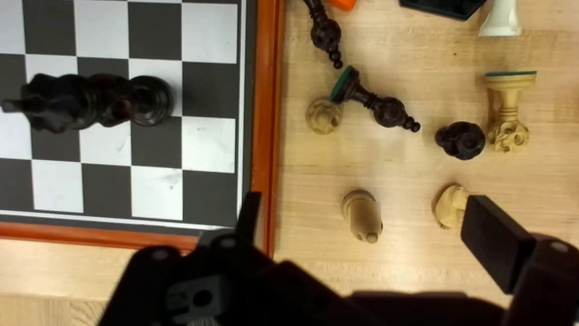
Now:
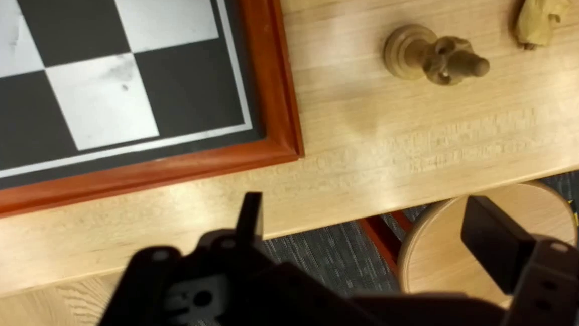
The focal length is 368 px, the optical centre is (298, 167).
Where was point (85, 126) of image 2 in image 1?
[141, 203]
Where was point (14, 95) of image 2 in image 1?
[108, 175]
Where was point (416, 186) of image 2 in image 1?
hidden
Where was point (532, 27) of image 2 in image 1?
[444, 215]
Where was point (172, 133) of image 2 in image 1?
[190, 221]
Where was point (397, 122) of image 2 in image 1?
[344, 252]
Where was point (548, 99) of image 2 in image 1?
[459, 266]
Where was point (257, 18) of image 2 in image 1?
[261, 166]
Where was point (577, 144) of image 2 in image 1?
hidden
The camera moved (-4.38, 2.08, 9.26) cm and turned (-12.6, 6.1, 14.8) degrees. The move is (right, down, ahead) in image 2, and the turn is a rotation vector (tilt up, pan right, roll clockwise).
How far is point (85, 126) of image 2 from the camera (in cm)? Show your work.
Match in image 1: (141, 203)
Lens distortion: small
Corrected for the turn = (141, 203) rotated by (12.6, -6.1, -14.8) degrees = (99, 168)
Disparity in y = 168 - 126 = 42 px
Pixels from centre = 168 - 167 = 1 px
Depth = (focal length * move down - pixels from centre * move ahead) / disparity = (368 * 2.08 - 1 * 9.26) / 42 = (765.44 - 9.26) / 42 = 756.18 / 42 = 18.0 cm
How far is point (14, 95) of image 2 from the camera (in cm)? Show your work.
Match in image 1: (108, 175)
Lens distortion: small
Corrected for the turn = (108, 175) rotated by (12.6, -6.1, -14.8) degrees = (53, 149)
Disparity in y = 149 - 95 = 54 px
Pixels from centre = 149 - 167 = -18 px
Depth = (focal length * move down - pixels from centre * move ahead) / disparity = (368 * 2.08 - (-18) * 9.26) / 54 = (765.44 - (-166.68)) / 54 = 932.12 / 54 = 17.3 cm
